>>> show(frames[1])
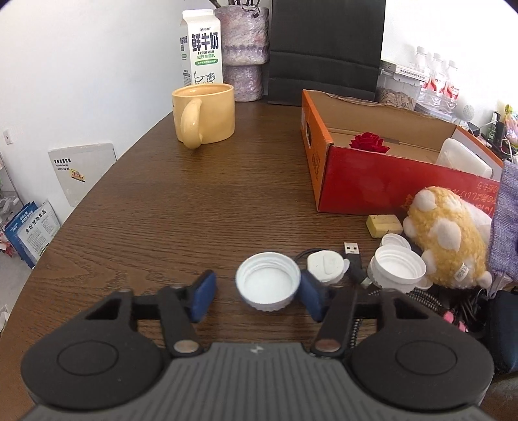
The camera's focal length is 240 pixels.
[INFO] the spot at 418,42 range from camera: 430 mm
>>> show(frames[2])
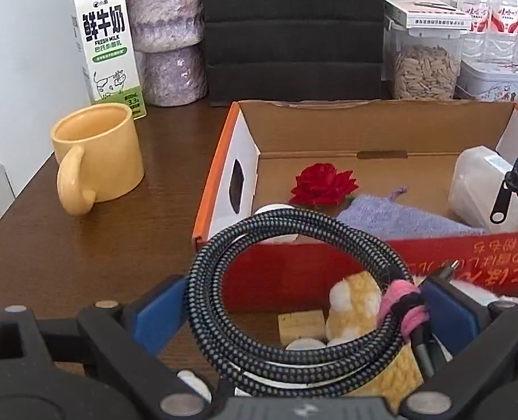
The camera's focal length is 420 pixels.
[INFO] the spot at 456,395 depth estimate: 60 mm
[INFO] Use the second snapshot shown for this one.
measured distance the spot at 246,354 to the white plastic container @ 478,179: 277 mm
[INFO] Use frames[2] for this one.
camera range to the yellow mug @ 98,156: 400 mm
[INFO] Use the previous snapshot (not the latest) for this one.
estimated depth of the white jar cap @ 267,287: 145 mm
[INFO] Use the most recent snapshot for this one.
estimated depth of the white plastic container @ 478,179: 320 mm
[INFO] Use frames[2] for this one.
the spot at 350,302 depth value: 234 mm
